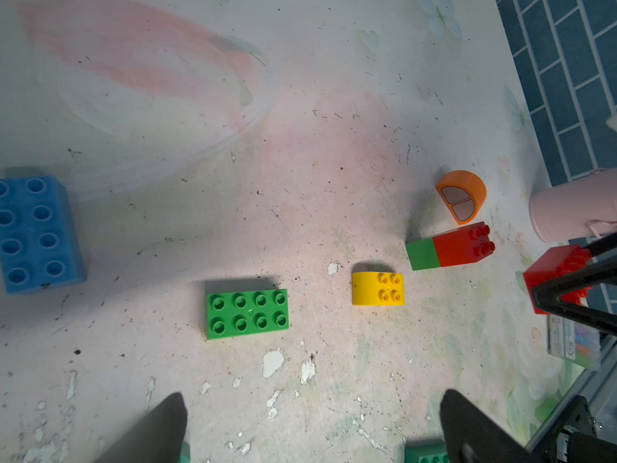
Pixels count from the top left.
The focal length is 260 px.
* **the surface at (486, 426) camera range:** 69 millimetres
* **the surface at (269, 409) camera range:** 210 millimetres
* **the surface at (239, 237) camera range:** 228 millimetres
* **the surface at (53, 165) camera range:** 185 millimetres
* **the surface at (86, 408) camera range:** 164 millimetres
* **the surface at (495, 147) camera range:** 443 millimetres
